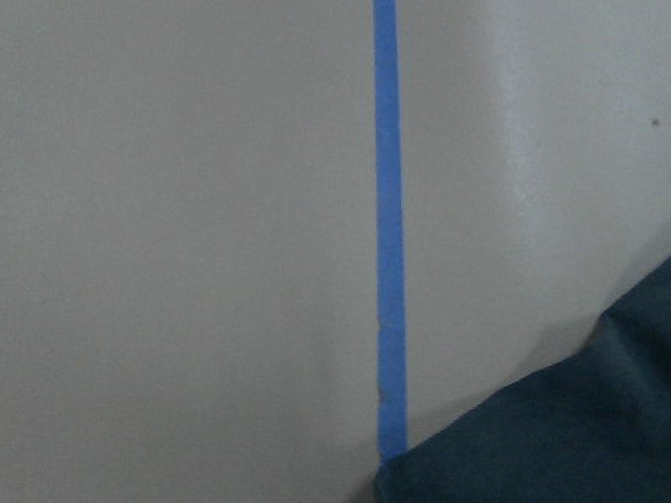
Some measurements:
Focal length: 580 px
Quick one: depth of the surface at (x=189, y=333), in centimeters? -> 20.2 centimeters
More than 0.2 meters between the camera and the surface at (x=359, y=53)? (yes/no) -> Yes
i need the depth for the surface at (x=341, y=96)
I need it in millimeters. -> 245 millimeters
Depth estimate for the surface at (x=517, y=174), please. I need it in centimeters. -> 23.9 centimeters
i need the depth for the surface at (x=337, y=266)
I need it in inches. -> 8.5 inches
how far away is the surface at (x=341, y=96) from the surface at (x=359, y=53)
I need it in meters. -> 0.025 meters
